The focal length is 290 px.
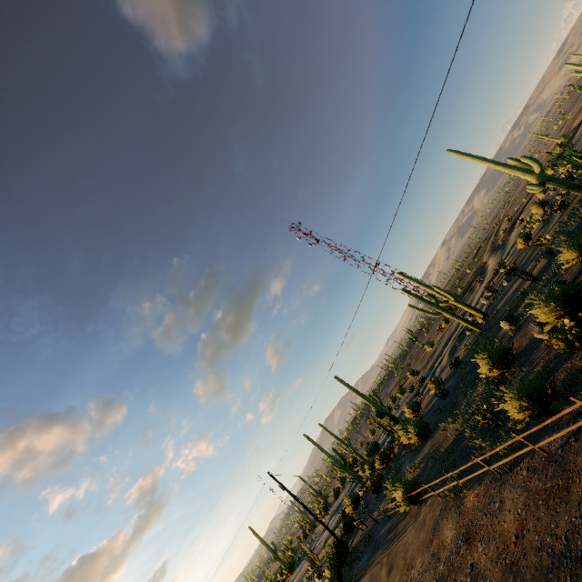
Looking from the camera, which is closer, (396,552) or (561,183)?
(396,552)

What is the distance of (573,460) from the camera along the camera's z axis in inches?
311

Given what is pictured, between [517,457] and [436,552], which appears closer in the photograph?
[517,457]

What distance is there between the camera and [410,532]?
50.5 feet

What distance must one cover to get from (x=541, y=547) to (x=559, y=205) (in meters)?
31.6

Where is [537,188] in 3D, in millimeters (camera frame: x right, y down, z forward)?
(17565, -7278, 20703)

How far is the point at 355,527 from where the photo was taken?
2738 cm

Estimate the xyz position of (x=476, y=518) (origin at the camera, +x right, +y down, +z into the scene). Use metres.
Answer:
(6.63, 8.12, 10.37)

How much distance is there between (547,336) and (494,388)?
4352mm

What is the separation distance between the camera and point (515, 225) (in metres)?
67.8

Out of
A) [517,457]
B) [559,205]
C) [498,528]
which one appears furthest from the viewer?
[559,205]

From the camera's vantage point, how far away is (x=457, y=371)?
27531mm

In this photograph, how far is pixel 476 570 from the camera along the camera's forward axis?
28.8 ft

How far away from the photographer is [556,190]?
40.9 metres

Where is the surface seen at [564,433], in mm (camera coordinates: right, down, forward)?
(7623, 3970, 8117)

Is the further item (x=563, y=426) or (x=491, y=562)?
(x=563, y=426)

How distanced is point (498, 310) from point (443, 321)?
145ft

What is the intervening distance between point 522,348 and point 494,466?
8.89 m

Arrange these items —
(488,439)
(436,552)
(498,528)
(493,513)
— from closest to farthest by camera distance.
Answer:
(498,528) < (493,513) < (436,552) < (488,439)

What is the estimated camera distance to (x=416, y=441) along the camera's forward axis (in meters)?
22.7

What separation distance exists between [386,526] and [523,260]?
2884 cm

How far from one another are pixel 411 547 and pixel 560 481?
32.0ft

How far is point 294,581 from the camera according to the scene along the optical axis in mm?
42688
